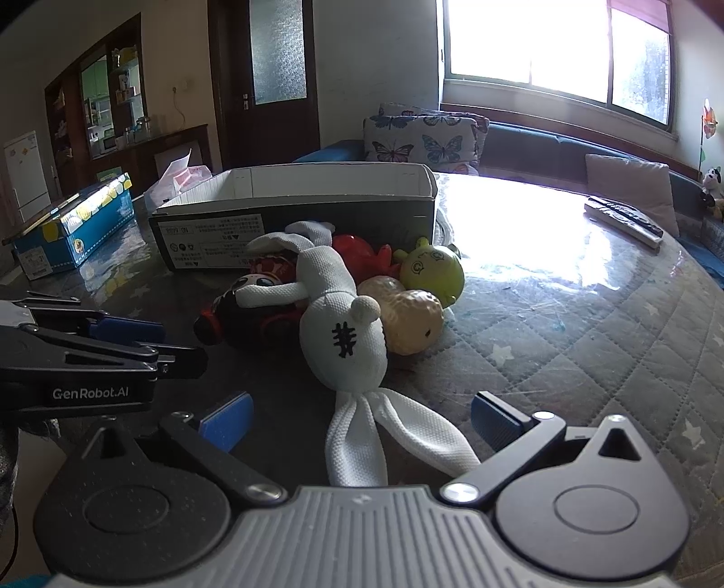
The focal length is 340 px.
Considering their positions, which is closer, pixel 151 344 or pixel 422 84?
pixel 151 344

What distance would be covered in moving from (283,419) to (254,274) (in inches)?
3.76

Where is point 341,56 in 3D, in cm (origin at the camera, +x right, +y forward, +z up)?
(-12.9, 165.2, 160.0)

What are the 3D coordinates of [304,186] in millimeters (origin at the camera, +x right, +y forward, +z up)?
(-80, 438, 175)

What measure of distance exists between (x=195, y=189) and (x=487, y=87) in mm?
2479

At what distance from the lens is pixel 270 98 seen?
7.234ft

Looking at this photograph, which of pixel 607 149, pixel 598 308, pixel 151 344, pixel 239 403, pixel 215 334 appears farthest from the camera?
pixel 607 149

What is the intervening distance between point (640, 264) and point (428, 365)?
1.164 feet

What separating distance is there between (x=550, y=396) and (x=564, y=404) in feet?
0.035

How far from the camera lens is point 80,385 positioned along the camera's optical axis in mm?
83

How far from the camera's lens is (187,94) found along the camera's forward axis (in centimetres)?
200.1

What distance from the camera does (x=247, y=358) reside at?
8.76 inches

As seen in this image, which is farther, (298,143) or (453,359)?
(298,143)

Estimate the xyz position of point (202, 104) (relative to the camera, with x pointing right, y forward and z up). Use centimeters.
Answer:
(-125.0, 203.9, 162.7)

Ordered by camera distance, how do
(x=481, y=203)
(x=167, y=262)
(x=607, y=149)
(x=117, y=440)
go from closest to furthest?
1. (x=117, y=440)
2. (x=167, y=262)
3. (x=481, y=203)
4. (x=607, y=149)

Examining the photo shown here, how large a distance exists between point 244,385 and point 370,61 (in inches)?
84.17

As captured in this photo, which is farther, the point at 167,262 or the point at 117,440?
the point at 167,262

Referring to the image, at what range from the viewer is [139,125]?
80.41 inches

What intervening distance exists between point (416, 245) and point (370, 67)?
1.999 meters

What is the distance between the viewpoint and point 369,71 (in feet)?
5.496

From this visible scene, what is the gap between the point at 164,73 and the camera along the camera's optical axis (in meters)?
1.896

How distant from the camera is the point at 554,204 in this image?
0.497m

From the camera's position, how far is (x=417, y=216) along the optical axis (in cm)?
26.5
